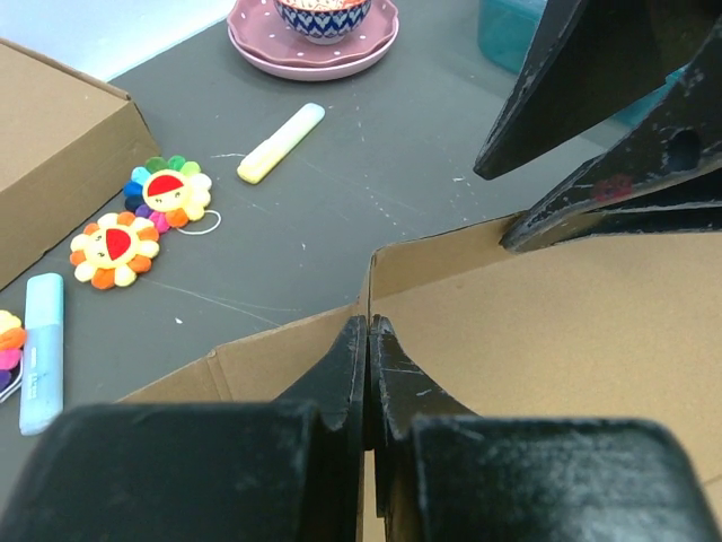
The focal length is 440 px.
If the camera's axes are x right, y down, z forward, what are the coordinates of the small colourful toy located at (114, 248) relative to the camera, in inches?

(-7.7, -0.7, 13.4)

